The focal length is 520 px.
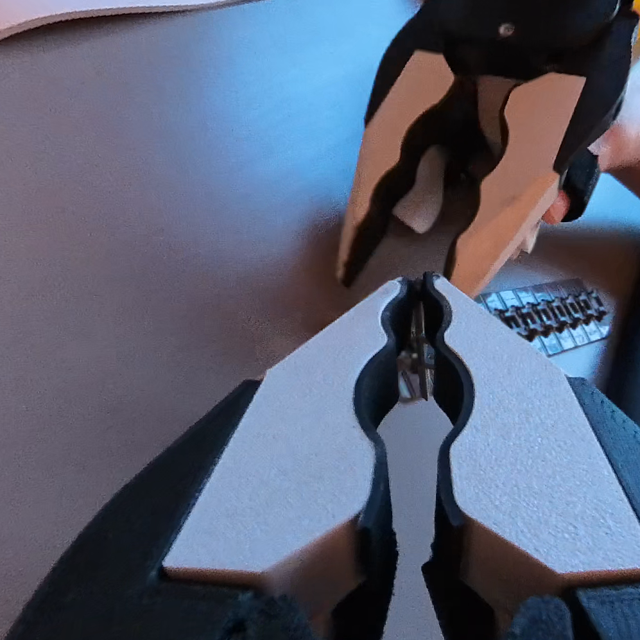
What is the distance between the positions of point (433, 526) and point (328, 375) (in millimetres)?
106

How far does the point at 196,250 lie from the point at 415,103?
0.327 feet

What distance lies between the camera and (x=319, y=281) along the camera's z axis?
21.1 cm

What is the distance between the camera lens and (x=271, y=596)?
6.4cm

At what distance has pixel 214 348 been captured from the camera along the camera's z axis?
181 mm

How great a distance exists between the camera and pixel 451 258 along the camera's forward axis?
0.562 ft

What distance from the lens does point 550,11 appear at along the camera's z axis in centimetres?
18.4

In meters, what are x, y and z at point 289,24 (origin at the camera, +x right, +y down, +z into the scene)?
(-0.013, -0.156, 0.285)

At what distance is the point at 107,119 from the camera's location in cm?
21.0

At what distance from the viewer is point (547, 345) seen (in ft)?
0.794

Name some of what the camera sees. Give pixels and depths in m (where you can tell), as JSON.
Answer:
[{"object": "small grey track link", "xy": [416, 352]}, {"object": "strip", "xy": [546, 315], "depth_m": 0.252}]

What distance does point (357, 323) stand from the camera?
0.112 meters

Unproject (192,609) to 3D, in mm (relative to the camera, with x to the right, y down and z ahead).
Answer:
(-14, 34, 64)
